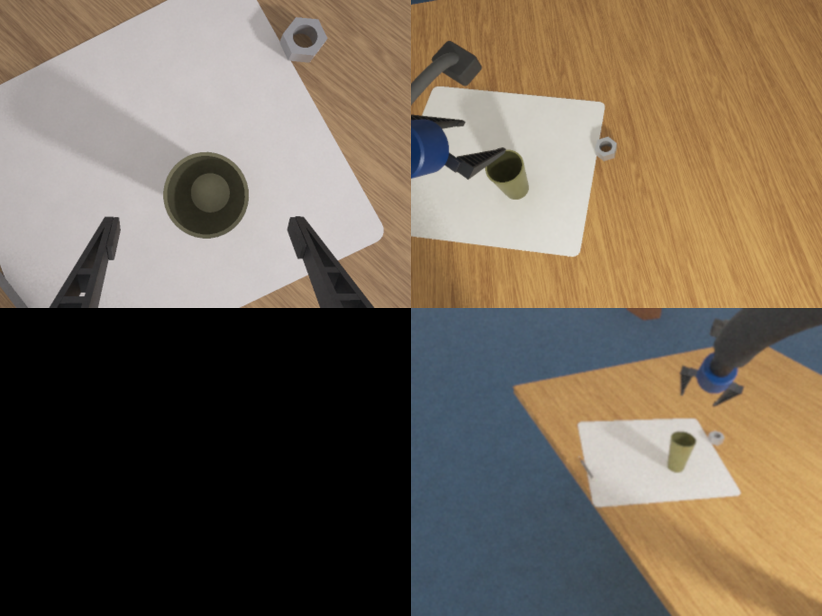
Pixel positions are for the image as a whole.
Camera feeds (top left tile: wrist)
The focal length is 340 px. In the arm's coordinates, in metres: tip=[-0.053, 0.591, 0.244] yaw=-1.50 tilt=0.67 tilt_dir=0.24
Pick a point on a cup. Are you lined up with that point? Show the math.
Cup: at (206, 195)
Spot straight below the gripper: (216, 201)
Gap right in the image ~ -0.011 m
Gap up in the image ~ 0.007 m
Image right, in the arm's axes = (cos(yaw), sin(yaw)) = (cos(-1.50), sin(-1.50)) = (0.071, -0.997)
Image up, in the arm's axes = (-sin(yaw), cos(yaw)) = (0.997, 0.071)
Move = gap right * image right + gap up * image up = -0.011 * (0.071, -0.997) + 0.007 * (0.997, 0.071) = (0.006, 0.011) m
New position = tip + move = (-0.053, 0.591) + (0.006, 0.011) = (-0.047, 0.602) m
Length of the move = sqrt(0.006**2 + 0.011**2) = 0.013 m
Lined up (within 0.02 m)? 0.013 < 0.02, so yes
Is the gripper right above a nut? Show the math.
Nut: at (307, 30)
Spot straight below the gripper: (216, 201)
Gap right in the image ~ 0.096 m
Gap up in the image ~ 0.178 m
Image right, in the arm's axes = (cos(yaw), sin(yaw)) = (cos(-1.50), sin(-1.50)) = (0.071, -0.997)
Image up, in the arm's axes = (-sin(yaw), cos(yaw)) = (0.997, 0.071)
Move = gap right * image right + gap up * image up = 0.096 * (0.071, -0.997) + 0.178 * (0.997, 0.071) = (0.184, -0.083) m
New position = tip + move = (-0.053, 0.591) + (0.184, -0.083) = (0.131, 0.508) m
Length of the move = sqrt(0.184**2 + (-0.083)**2) = 0.202 m
Lined up (within 0.02 m)? 0.202 >= 0.02, so no
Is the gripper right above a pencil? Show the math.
Pencil: at (2, 280)
Spot straight below the gripper: (216, 201)
Gap right in the image ~ -0.221 m
Gap up in the image ~ -0.083 m
Image right, in the arm's axes = (cos(yaw), sin(yaw)) = (cos(-1.50), sin(-1.50)) = (0.071, -0.997)
Image up, in the arm's axes = (-sin(yaw), cos(yaw)) = (0.997, 0.071)
Move = gap right * image right + gap up * image up = -0.221 * (0.071, -0.997) + (-0.083) * (0.997, 0.071) = (-0.098, 0.214) m
New position = tip + move = (-0.053, 0.591) + (-0.098, 0.214) = (-0.151, 0.805) m
Length of the move = sqrt((-0.098)**2 + 0.214**2) = 0.235 m
Lined up (within 0.02 m)? 0.235 >= 0.02, so no
